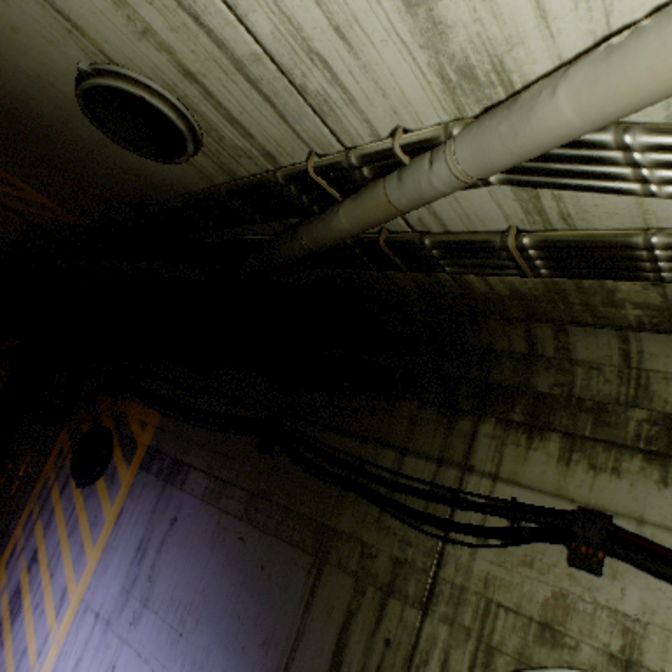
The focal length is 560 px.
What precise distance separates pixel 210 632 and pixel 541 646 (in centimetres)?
293

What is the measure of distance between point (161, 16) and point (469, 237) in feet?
6.73

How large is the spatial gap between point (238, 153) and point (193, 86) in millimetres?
575

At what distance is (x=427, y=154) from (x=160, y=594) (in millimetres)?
5246

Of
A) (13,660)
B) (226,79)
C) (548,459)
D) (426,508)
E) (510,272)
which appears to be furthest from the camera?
(13,660)

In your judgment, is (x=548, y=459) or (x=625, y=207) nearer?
(x=625, y=207)

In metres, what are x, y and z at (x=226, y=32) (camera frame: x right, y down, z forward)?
(-0.51, -1.40, 2.46)

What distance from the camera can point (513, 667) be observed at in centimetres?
399

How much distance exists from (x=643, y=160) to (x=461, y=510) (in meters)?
3.00

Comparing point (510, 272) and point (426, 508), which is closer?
point (510, 272)

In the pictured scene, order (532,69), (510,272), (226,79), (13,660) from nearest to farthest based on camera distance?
(532,69), (226,79), (510,272), (13,660)

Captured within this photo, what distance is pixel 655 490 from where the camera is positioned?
13.1ft

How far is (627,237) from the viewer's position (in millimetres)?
2921

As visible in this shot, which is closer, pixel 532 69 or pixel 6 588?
pixel 532 69

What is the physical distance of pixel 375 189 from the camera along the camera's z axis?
2971 millimetres

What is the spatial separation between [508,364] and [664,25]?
333cm

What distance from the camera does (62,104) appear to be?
11.6ft

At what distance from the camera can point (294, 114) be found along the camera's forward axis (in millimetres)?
2896

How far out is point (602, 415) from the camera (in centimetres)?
434

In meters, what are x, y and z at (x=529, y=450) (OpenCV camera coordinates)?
(1.42, 0.85, 4.50)

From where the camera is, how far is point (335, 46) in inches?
93.2

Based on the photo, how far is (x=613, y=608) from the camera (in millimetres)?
3857

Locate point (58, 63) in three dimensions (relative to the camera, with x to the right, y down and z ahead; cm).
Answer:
(-167, -163, 309)
